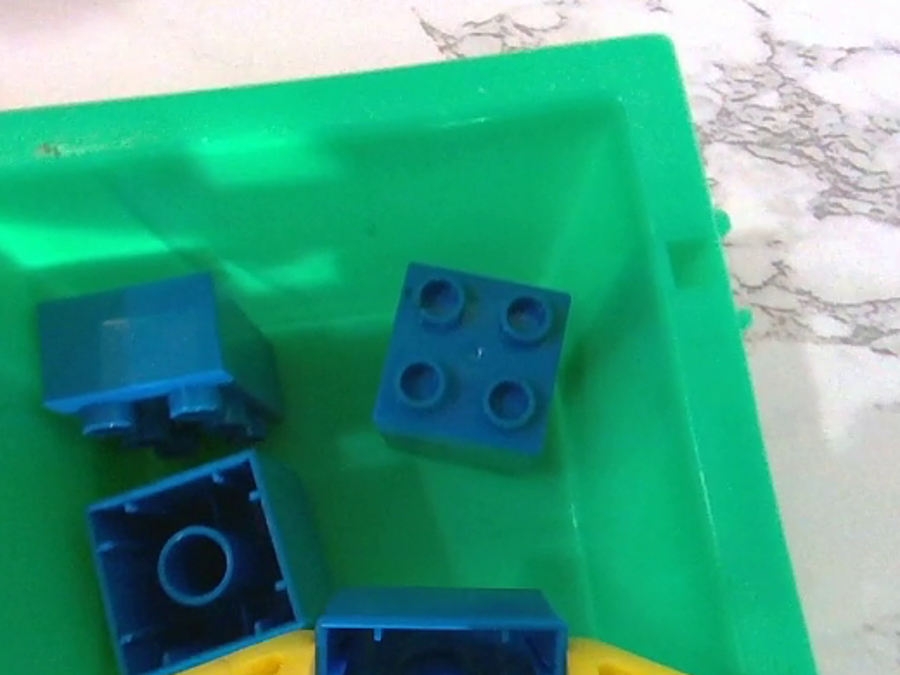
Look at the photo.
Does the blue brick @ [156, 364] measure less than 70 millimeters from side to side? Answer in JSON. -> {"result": true}
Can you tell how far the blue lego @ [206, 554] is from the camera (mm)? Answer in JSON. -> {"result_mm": 127}
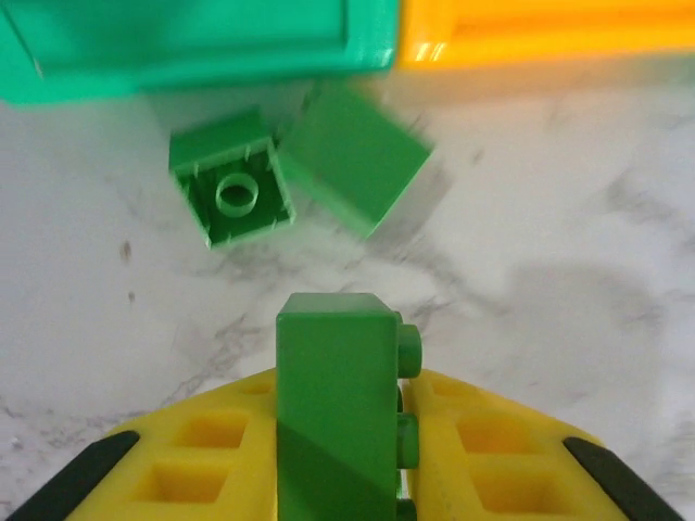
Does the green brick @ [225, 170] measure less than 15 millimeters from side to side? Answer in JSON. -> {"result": false}
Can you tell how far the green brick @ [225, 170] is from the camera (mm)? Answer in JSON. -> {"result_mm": 133}
